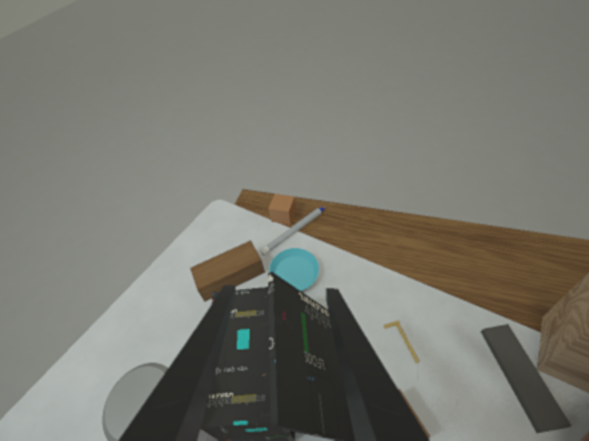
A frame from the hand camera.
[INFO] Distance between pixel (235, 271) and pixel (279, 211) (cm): 11.0 cm
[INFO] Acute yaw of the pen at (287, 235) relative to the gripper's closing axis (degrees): 40°
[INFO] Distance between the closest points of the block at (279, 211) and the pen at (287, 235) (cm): 0.8 cm
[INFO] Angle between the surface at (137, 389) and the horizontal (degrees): 0°
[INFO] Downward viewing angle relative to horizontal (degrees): 50°
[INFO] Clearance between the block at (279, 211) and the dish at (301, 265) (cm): 5.0 cm
